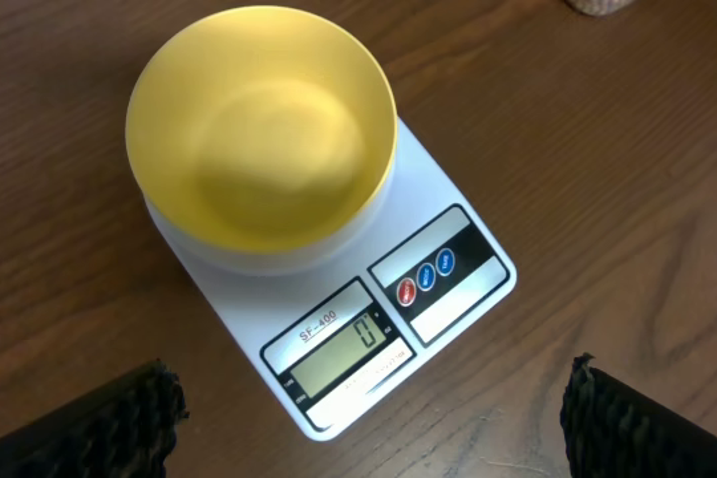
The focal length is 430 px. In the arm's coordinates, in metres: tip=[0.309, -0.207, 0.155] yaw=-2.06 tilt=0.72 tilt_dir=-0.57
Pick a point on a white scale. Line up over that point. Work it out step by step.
White scale: at (339, 325)
Where the gripper would land: (353, 370)
Offset right in the image ≈ -0.009 m
Offset up in the image ≈ 0.023 m
Image right, in the arm's axes = (cos(yaw), sin(yaw)) = (cos(-2.06), sin(-2.06)) = (-0.470, -0.883)
Image up, in the arm's axes = (-sin(yaw), cos(yaw)) = (0.883, -0.470)
Move = offset right × image right + offset up × image up = -0.009 × (-0.470, -0.883) + 0.023 × (0.883, -0.470) = (0.025, -0.003) m
Target = tip + move = (0.309, -0.207) + (0.025, -0.003) = (0.334, -0.210) m
Length of the move = √(0.025² + (-0.003)²) = 0.025 m
Lined up already (within 0.02 m)? 0.025 ≥ 0.02, so no
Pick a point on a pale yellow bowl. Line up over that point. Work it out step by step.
Pale yellow bowl: at (262, 118)
Where the gripper would land: (353, 370)
Offset right in the image ≈ -0.054 m
Offset up in the image ≈ 0.132 m
Image right, in the arm's axes = (cos(yaw), sin(yaw)) = (cos(-2.06), sin(-2.06)) = (-0.470, -0.883)
Image up, in the arm's axes = (-sin(yaw), cos(yaw)) = (0.883, -0.470)
Move = offset right × image right + offset up × image up = -0.054 × (-0.470, -0.883) + 0.132 × (0.883, -0.470) = (0.142, -0.014) m
Target = tip + move = (0.309, -0.207) + (0.142, -0.014) = (0.451, -0.221) m
Length of the move = √(0.142² + (-0.014)²) = 0.143 m
Lined up already (within 0.02 m)? 0.143 ≥ 0.02, so no
